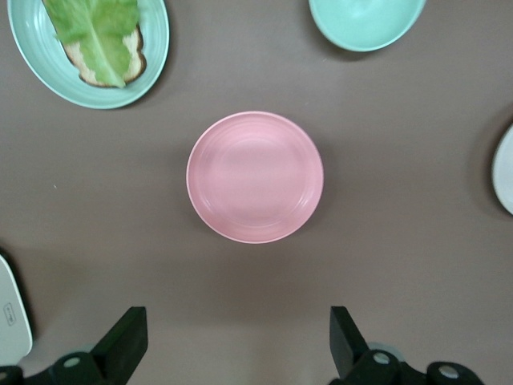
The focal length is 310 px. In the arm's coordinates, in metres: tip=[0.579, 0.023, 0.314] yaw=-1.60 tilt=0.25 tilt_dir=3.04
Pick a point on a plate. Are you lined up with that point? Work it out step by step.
Plate: at (254, 176)
Where the gripper would land: (255, 165)
Gap right in the image: about -0.002 m
Gap up in the image: about -0.018 m
Image right, in the arm's axes = (cos(yaw), sin(yaw)) = (cos(-1.60), sin(-1.60)) = (-0.029, -1.000)
Image up, in the arm's axes = (-sin(yaw), cos(yaw)) = (1.000, -0.029)
Move = gap right * image right + gap up * image up = -0.002 * (-0.029, -1.000) + (-0.018) * (1.000, -0.029) = (-0.018, 0.003) m
Target = tip + move = (0.579, 0.023) + (-0.018, 0.003) = (0.561, 0.026) m
Distance to move = sqrt((-0.018)^2 + 0.003^2) = 0.018 m
Lined up (within 0.02 m)? 0.018 < 0.02, so yes
